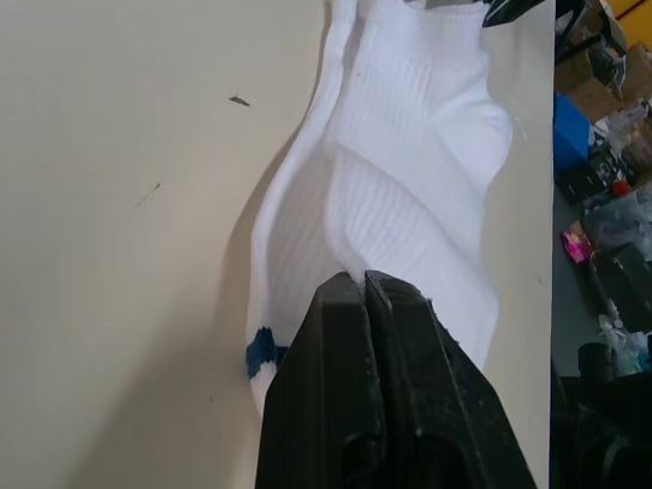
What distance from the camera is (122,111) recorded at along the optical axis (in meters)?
0.125

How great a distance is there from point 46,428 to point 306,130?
112 millimetres

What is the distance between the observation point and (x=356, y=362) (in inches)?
2.54

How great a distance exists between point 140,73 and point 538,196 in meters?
0.205

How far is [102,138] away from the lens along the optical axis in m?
0.118

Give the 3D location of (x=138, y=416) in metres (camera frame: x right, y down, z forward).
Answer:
(-0.039, 0.036, 0.098)

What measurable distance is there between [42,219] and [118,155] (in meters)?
0.025

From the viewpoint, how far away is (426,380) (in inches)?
2.49

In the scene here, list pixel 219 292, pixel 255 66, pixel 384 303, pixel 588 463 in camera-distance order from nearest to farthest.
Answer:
pixel 384 303, pixel 219 292, pixel 255 66, pixel 588 463

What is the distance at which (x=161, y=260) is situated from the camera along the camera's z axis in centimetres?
11.4

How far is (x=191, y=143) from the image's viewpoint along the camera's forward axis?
133 mm

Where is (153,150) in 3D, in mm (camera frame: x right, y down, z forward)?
(-46, -25, 125)

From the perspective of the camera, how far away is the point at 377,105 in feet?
0.586

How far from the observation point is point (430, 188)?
0.179 metres

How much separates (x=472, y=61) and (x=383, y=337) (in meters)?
0.170

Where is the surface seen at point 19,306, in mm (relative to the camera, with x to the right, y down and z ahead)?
(-61, 13, 93)

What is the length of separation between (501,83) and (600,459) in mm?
234

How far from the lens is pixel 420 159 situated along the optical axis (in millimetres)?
182

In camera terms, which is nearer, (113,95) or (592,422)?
(113,95)

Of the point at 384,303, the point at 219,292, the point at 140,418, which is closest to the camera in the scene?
the point at 384,303

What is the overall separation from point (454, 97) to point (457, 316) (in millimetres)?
104

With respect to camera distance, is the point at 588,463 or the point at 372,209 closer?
the point at 372,209

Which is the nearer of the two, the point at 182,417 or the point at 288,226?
the point at 182,417
